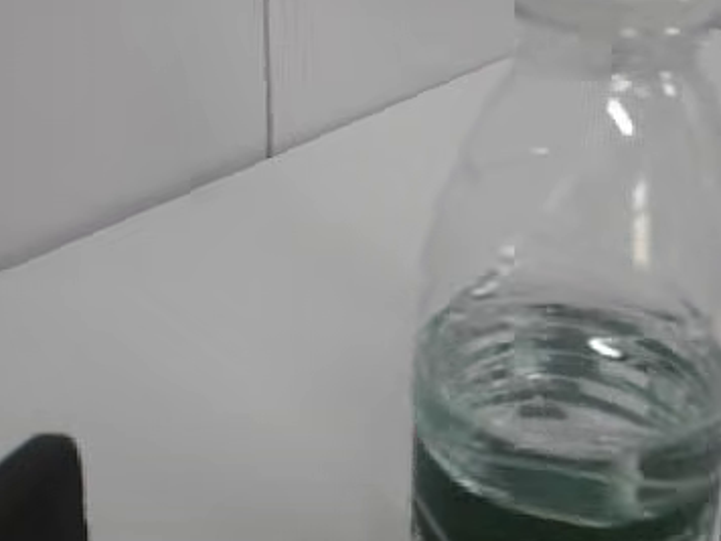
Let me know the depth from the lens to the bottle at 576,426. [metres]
The bottle at 576,426 lies at roughly 0.166 metres from the camera.

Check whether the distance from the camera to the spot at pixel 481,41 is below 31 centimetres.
No

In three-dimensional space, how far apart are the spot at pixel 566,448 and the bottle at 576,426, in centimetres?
A straight line from the spot at pixel 566,448 to the bottle at 576,426 would be 0.4 centimetres long.

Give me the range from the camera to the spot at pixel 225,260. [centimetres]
The spot at pixel 225,260 is at a depth of 41.5 centimetres.

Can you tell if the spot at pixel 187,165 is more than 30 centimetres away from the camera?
Yes

